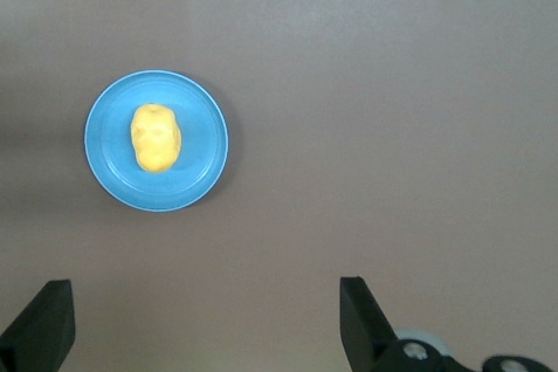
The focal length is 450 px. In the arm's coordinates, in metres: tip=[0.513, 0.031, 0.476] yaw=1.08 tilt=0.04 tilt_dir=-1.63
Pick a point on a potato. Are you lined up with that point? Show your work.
Potato: at (157, 138)
Spot straight below the gripper: (238, 118)
Offset right in the picture ≈ -0.103 m
Offset up in the picture ≈ -0.018 m
Picture right, in the arm's axes = (cos(yaw), sin(yaw)) = (cos(1.08), sin(1.08)) = (0.471, 0.882)
Picture up, in the arm's axes = (-sin(yaw), cos(yaw)) = (-0.882, 0.471)
Move = offset right × picture right + offset up × picture up = -0.103 × (0.471, 0.882) + (-0.018) × (-0.882, 0.471) = (-0.033, -0.099) m
Goal = tip + move = (0.513, 0.031) + (-0.033, -0.099) = (0.480, -0.068) m
Length of the move = √((-0.033)² + (-0.099)²) = 0.104 m
Lined up (within 0.02 m)? 0.104 ≥ 0.02, so no
